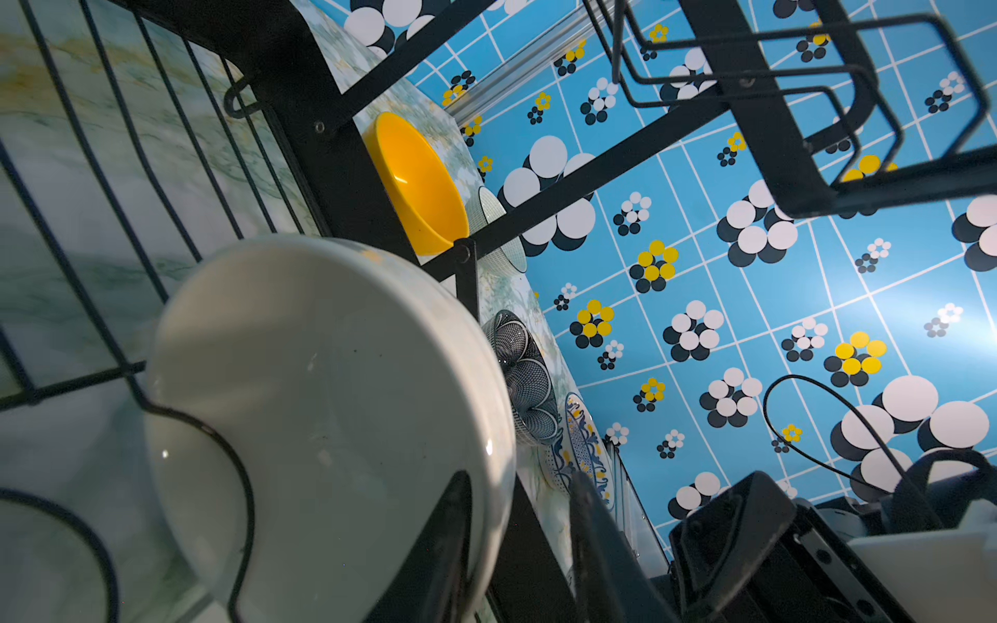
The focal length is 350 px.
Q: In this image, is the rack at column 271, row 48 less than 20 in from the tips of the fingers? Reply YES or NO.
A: YES
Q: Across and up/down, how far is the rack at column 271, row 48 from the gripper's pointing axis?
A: 5.4 in left, 4.5 in up
